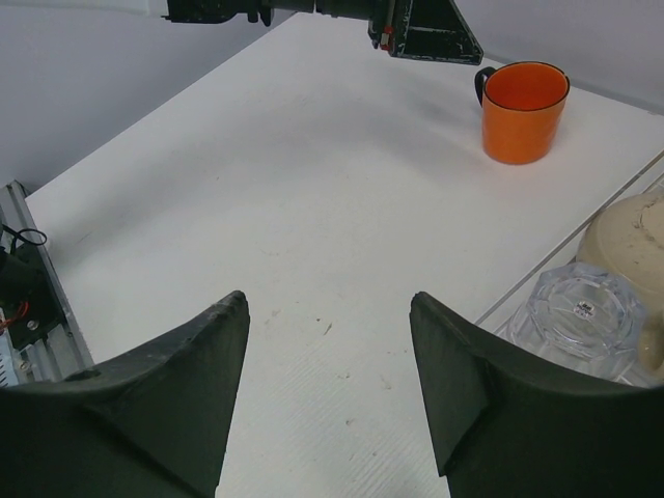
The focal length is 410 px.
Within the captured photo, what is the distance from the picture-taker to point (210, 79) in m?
0.798

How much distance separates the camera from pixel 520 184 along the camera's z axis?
478 millimetres

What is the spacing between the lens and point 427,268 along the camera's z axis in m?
0.447

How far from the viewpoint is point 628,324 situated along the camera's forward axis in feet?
0.788

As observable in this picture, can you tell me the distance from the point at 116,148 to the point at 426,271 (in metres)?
0.621

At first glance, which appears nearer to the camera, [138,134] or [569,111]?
[569,111]

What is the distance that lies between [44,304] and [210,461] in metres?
0.577

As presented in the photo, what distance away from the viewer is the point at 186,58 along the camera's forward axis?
843 mm

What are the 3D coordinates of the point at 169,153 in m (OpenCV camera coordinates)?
(-0.282, -0.170, 0.690)

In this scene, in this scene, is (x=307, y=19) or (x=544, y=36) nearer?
(x=544, y=36)

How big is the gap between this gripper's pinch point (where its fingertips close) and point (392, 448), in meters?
0.264

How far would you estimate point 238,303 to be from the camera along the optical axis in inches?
5.19

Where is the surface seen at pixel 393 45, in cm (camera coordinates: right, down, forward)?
(5.2, -17.9, 34.7)

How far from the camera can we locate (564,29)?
0.533 meters

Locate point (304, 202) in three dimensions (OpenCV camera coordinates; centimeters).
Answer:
(-3.9, -6.6, 54.7)

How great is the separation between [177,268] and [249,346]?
0.550ft

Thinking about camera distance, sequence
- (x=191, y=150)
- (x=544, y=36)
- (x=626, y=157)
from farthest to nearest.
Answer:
(x=191, y=150), (x=544, y=36), (x=626, y=157)

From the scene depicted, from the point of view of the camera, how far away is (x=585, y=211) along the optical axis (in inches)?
17.23

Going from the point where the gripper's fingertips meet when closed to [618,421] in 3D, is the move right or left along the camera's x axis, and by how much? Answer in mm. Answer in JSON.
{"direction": "right", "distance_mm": 35}

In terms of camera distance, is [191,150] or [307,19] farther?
[307,19]

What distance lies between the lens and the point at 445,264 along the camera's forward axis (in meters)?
0.444

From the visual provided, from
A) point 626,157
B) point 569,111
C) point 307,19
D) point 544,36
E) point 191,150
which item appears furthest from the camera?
point 307,19

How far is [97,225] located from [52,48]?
0.341 meters

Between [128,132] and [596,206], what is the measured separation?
0.774m

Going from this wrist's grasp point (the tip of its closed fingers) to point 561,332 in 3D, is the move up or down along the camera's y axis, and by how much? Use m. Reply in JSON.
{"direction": "down", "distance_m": 0.033}

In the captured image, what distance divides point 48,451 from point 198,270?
1.628 feet

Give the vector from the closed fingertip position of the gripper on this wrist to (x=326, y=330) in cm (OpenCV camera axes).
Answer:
(-0.6, 6.7, 28.5)
